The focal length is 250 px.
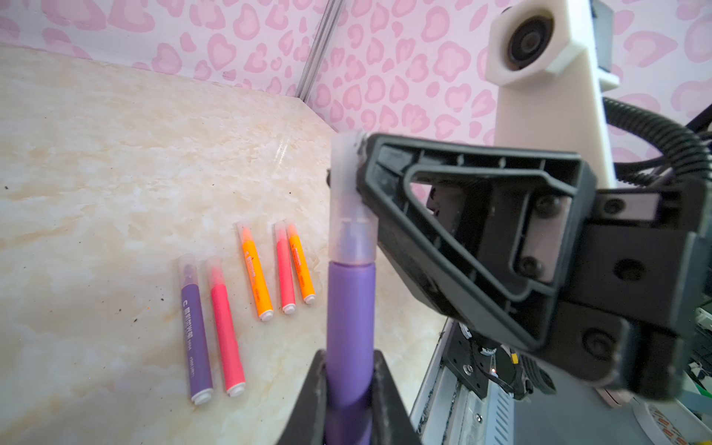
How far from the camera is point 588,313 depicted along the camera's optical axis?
0.08 meters

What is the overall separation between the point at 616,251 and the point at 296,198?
41.5 cm

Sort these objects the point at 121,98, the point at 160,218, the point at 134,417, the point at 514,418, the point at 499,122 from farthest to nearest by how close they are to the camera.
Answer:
the point at 121,98
the point at 514,418
the point at 160,218
the point at 134,417
the point at 499,122

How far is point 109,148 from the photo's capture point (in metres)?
0.32

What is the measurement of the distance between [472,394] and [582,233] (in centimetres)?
34.4

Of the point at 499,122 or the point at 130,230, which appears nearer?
the point at 499,122

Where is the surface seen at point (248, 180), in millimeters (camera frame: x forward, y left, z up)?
(417, 164, 64)

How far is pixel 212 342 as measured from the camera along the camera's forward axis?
234 millimetres

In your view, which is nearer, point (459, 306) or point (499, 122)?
point (459, 306)

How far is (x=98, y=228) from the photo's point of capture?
0.25 meters

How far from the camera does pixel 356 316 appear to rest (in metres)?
0.07

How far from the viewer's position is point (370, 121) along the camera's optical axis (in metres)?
0.78

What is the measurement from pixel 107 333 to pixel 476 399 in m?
0.42

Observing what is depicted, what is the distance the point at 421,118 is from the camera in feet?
2.29

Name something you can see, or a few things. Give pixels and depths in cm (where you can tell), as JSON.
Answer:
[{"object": "clear pen cap", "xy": [348, 216]}, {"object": "purple pen", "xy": [349, 307], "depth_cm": 6.9}]

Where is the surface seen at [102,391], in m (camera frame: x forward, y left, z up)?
(0.179, 0.176, -0.114)

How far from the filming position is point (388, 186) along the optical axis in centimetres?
7.2

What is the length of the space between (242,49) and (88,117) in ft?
1.37
